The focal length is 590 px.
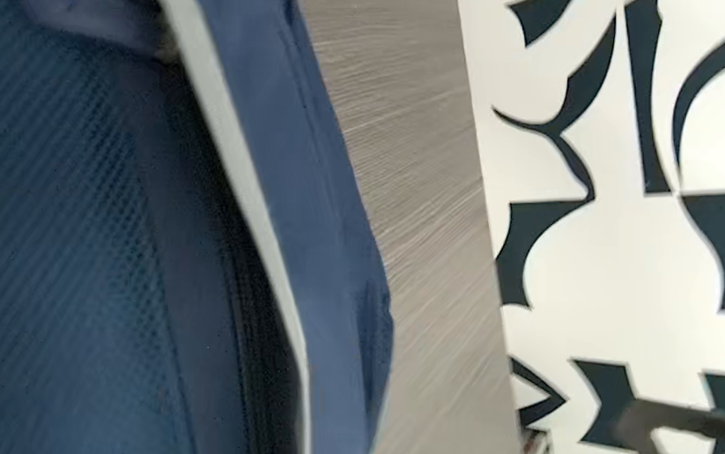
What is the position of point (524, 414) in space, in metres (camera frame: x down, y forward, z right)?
(0.203, 0.697, 0.189)

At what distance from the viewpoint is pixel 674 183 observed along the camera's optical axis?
1.801 feet

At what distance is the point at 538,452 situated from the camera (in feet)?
2.201

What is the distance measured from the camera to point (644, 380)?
2.008 ft

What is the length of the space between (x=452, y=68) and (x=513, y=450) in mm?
362

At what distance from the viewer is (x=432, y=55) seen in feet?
1.625

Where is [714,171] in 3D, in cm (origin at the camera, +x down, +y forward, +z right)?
(-4.6, 52.9, 31.1)

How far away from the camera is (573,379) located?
2.135 feet

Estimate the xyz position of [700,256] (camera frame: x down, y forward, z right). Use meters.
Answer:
(0.024, 0.553, 0.312)

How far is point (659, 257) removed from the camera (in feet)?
1.879

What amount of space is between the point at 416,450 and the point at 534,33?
0.377m

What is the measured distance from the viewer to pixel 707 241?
0.547 metres

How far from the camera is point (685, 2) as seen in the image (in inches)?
19.91

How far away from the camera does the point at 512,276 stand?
657 millimetres
